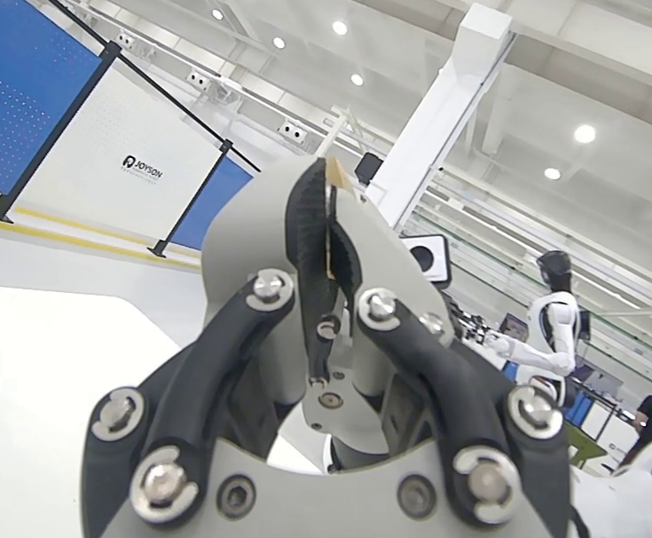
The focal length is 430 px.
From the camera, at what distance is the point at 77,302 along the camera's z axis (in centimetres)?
65.5

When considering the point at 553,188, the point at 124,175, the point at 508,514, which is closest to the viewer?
the point at 508,514

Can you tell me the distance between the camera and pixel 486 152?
6626 mm

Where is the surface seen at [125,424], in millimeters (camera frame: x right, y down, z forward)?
(-39, 30, 89)

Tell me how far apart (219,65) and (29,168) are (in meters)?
5.587

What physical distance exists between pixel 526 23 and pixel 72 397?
493.8 cm

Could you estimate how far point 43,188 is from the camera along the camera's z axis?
2.434m

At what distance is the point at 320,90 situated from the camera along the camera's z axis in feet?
22.950

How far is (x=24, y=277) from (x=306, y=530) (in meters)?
2.366

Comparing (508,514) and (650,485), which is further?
(650,485)

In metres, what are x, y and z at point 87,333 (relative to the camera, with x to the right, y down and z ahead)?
(-0.323, 0.086, 0.598)

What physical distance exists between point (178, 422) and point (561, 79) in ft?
19.185

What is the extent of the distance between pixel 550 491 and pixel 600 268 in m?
7.663

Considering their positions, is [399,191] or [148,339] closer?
[148,339]

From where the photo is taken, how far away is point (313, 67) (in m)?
6.946

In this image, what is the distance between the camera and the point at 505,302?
724.5cm

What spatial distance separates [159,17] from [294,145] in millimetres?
3446

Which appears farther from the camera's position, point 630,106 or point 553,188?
point 553,188

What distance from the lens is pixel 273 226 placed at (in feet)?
0.398

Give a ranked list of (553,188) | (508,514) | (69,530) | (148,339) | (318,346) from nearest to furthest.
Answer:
(508,514)
(318,346)
(69,530)
(148,339)
(553,188)

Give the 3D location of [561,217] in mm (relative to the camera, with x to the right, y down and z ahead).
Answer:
(3815, -812, 6624)

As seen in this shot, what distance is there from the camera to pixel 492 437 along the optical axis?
0.079 meters

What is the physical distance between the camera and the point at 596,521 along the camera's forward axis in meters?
0.447
